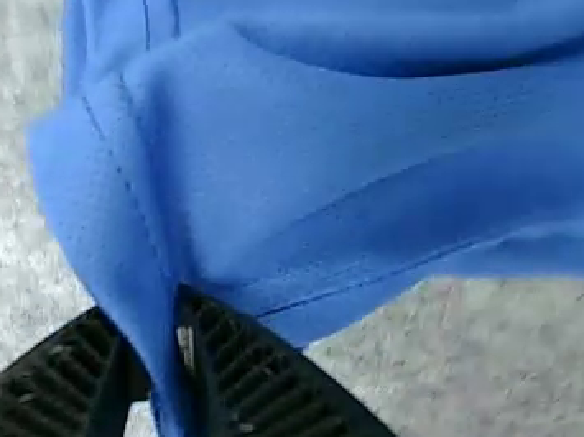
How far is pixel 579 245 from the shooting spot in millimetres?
184

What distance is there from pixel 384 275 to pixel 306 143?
3.5cm

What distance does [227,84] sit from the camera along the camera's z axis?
0.499 feet

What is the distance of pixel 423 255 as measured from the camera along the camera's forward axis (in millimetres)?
172

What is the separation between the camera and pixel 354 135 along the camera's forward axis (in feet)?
0.53

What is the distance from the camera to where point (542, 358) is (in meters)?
0.23

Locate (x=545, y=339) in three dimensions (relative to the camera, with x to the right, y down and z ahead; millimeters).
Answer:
(72, 34, 230)

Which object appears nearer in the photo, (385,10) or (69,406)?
(69,406)

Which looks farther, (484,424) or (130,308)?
(484,424)

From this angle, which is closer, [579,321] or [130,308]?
[130,308]

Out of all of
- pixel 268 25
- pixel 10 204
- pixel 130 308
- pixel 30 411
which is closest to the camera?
pixel 30 411

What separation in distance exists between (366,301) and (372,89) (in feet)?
0.15

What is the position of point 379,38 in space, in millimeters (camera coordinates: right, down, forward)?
(18, -38, 158)

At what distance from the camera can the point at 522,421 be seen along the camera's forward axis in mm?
249

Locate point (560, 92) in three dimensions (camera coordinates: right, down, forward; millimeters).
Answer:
(57, -27, 167)

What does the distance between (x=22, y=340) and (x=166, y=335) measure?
3.97 inches

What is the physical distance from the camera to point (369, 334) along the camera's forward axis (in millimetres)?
222

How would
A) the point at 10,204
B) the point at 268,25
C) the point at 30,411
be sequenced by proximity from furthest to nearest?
the point at 10,204
the point at 268,25
the point at 30,411

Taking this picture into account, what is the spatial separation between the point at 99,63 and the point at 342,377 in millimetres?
125

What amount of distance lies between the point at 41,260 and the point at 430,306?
0.356 feet

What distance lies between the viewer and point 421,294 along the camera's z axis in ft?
0.71

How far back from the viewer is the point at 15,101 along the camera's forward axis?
170 millimetres

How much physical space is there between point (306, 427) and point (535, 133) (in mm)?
99
